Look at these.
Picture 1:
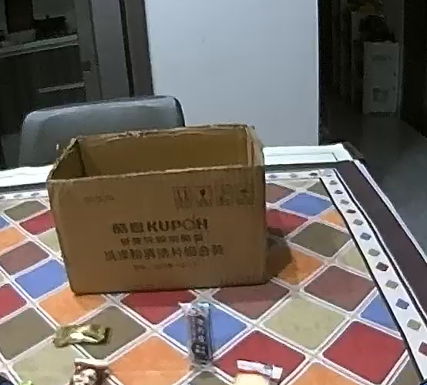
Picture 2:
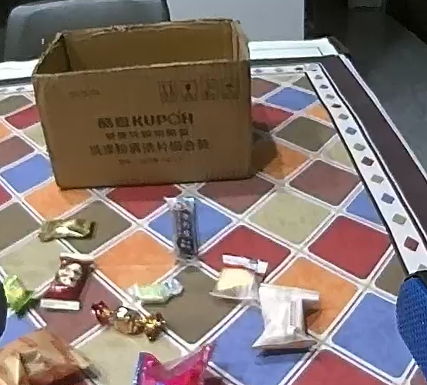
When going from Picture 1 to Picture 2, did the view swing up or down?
down
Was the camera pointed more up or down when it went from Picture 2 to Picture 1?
up
